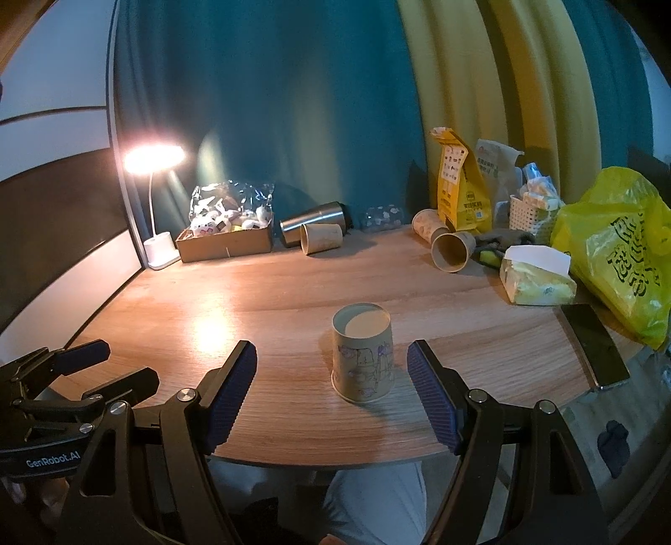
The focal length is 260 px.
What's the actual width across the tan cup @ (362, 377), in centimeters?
5.5cm
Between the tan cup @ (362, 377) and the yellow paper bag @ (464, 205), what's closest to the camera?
the tan cup
